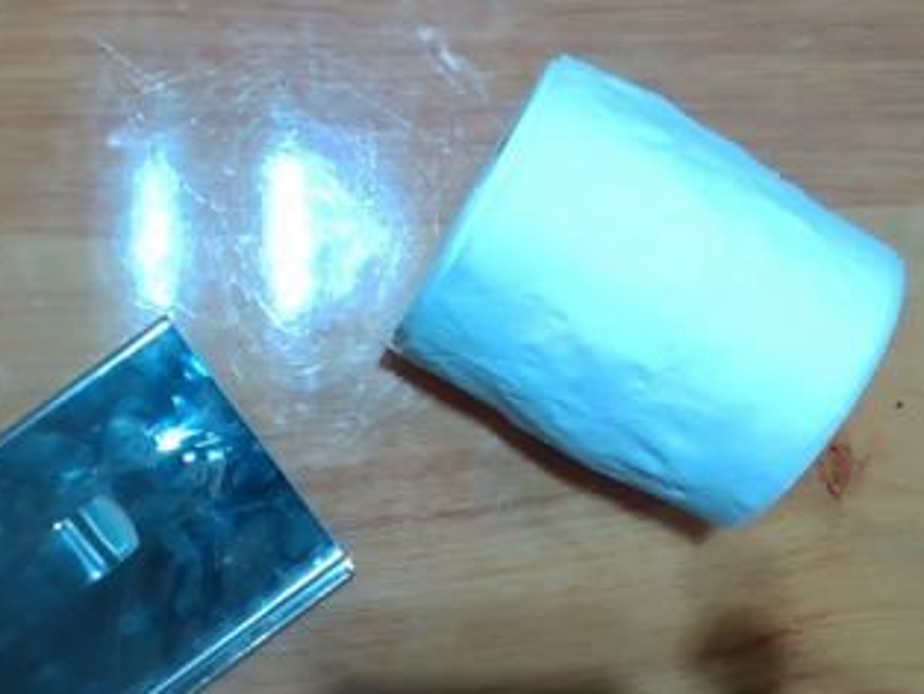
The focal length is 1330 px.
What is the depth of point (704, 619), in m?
0.43
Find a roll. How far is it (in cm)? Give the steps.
Pixel: (654, 295)
Endpoints: (474, 191), (846, 417)
Apparent size = sqrt((846 - 474)^2 + (417 - 191)^2) = 435 px
Physical size ≈ 11.1 cm
Depth = focal length * physical size / apparent size = 1330 * 11.1 / 435 = 33.9 cm
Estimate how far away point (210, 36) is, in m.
0.42
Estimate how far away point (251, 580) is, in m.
0.42
